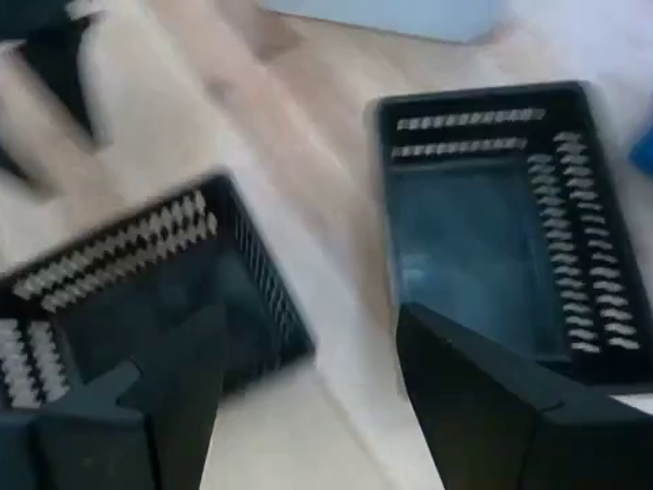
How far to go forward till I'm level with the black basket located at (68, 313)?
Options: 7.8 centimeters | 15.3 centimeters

15.3 centimeters

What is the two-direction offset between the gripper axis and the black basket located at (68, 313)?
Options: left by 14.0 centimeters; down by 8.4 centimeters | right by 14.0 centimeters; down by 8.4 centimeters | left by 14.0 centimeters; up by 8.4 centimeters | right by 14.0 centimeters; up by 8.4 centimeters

left by 14.0 centimeters; down by 8.4 centimeters

